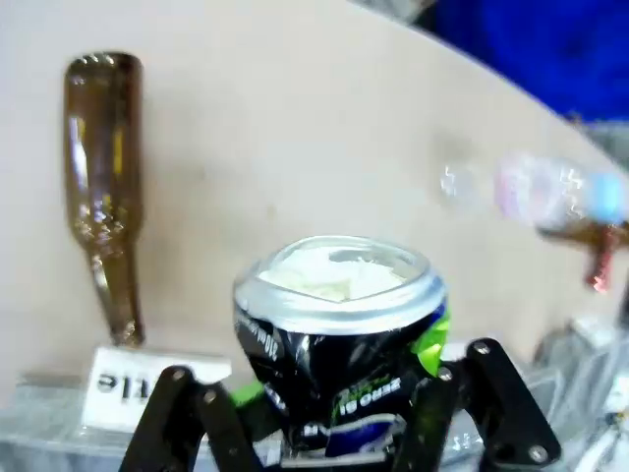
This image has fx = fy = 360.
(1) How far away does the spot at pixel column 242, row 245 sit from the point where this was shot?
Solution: Close to 26.9 centimeters.
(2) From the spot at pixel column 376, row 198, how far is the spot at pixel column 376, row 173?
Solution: It comes to 2.1 centimeters.
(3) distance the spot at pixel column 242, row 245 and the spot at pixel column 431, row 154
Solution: About 19.2 centimeters.
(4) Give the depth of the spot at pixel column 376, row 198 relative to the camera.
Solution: That's 30.5 centimeters.
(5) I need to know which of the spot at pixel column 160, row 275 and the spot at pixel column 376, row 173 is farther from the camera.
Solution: The spot at pixel column 376, row 173 is farther.
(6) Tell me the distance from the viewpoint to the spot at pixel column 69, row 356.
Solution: 22.9 centimeters, roughly.
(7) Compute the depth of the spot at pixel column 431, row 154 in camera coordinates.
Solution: Depth: 31.8 centimeters.
